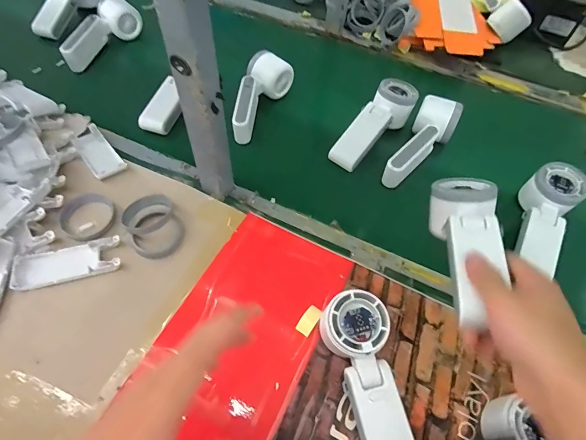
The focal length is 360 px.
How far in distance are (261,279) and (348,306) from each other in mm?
108

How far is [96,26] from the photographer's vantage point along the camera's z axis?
0.623 metres

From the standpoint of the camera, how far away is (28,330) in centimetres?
35.3

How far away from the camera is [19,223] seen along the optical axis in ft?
1.274

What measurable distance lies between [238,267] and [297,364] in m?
0.120

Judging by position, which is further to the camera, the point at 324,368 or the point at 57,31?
the point at 57,31

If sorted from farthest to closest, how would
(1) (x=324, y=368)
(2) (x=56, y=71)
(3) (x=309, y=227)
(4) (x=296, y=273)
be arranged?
1. (2) (x=56, y=71)
2. (3) (x=309, y=227)
3. (4) (x=296, y=273)
4. (1) (x=324, y=368)

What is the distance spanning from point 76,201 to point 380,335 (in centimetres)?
37.4

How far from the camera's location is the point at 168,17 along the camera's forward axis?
0.273 metres

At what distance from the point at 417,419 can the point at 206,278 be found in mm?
247

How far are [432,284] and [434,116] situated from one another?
0.248m

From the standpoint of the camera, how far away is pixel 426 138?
19.16 inches

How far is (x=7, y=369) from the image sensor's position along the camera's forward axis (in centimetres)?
33.5

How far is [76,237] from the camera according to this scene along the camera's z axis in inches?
16.15

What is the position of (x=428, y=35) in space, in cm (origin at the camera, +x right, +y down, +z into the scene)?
(24.2, -32.9, 64.1)

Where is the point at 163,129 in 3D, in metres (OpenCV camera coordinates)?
(-0.188, -0.131, 0.519)

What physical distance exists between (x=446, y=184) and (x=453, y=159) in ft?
1.342

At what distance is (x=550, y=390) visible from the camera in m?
0.216

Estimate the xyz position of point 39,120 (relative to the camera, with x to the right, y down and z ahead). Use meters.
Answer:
(-0.355, -0.139, 0.496)

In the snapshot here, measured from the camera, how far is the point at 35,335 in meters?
0.353

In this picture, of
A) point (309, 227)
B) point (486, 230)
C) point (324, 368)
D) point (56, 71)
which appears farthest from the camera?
point (56, 71)

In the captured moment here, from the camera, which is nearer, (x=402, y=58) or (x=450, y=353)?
(x=450, y=353)
